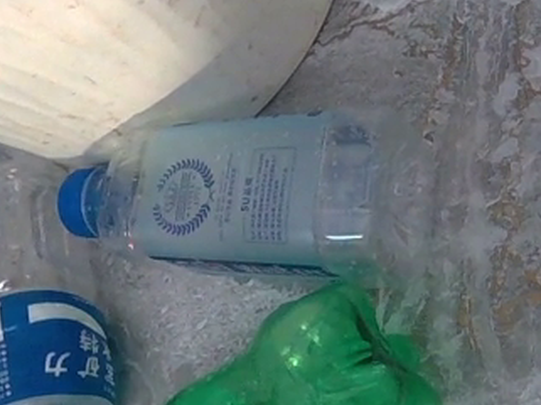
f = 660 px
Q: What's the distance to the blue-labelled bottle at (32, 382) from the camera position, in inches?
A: Around 10.1 inches
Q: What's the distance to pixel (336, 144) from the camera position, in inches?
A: Around 8.5 inches
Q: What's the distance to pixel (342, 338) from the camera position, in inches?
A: Around 7.8 inches
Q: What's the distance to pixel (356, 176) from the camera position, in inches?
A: Around 8.3 inches
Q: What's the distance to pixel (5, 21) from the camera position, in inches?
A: Around 8.1 inches
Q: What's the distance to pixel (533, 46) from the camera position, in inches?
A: Around 9.7 inches
